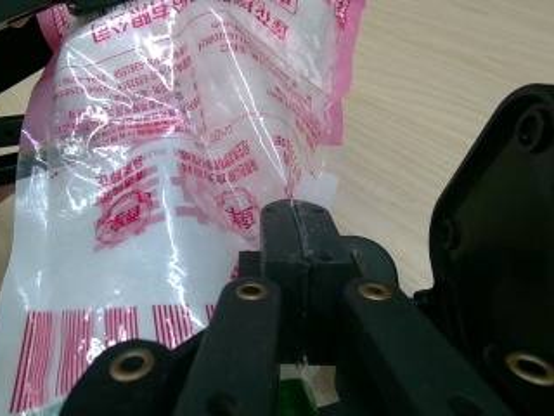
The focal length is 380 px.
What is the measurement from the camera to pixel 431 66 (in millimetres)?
330

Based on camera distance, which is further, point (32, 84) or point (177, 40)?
point (32, 84)

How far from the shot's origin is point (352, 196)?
10.51 inches

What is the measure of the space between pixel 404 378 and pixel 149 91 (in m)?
0.12

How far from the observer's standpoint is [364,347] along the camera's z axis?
63 mm

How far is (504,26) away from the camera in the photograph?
346mm

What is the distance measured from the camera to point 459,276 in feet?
0.41

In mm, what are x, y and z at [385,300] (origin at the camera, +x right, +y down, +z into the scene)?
(20, 17, 71)

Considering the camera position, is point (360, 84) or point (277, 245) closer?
point (277, 245)

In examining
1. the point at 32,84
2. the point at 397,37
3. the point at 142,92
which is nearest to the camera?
the point at 142,92

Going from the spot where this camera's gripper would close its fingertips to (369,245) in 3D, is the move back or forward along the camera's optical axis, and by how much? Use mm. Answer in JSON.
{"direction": "forward", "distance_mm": 40}

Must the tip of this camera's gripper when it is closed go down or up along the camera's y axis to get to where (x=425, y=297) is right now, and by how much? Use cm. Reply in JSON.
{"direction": "down", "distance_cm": 2.5}

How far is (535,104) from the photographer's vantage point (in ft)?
0.28

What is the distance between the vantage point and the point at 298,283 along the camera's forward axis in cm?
8.1

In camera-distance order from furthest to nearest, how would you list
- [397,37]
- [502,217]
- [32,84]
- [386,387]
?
[32,84] → [397,37] → [502,217] → [386,387]

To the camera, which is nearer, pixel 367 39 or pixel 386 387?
pixel 386 387

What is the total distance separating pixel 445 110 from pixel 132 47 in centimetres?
24.9

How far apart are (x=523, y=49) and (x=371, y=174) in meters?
0.18

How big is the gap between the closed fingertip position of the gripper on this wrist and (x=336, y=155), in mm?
187

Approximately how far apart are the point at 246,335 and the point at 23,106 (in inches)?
17.41

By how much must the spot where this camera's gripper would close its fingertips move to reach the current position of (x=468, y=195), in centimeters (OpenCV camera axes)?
(5.6, -1.0, 0.6)

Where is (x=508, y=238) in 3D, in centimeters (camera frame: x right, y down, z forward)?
(5.8, 0.8, 9.7)

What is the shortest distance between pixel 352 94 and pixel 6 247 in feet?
1.02

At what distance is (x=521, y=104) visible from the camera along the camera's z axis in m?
0.09

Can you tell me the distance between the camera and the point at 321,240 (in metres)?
0.09

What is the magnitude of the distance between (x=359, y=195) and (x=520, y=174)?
174mm

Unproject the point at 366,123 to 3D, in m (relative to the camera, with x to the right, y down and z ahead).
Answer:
(0.071, -0.067, 0.303)
